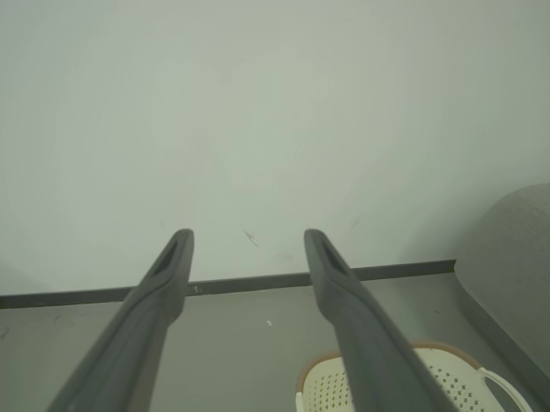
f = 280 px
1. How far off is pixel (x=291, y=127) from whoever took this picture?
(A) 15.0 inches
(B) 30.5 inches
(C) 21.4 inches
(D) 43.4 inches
C
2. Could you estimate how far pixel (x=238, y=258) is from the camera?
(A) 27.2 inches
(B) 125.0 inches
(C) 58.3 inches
A
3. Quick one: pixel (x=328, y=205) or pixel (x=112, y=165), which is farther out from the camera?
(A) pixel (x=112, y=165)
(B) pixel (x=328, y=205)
B
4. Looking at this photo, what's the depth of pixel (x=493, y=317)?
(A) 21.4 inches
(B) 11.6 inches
A
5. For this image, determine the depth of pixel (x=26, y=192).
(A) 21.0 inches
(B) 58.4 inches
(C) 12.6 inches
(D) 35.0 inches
A
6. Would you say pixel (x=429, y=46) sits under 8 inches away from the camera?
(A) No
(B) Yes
A
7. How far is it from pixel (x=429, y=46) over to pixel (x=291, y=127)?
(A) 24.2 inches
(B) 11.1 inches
B
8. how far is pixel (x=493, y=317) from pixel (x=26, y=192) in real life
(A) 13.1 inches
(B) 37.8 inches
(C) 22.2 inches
B
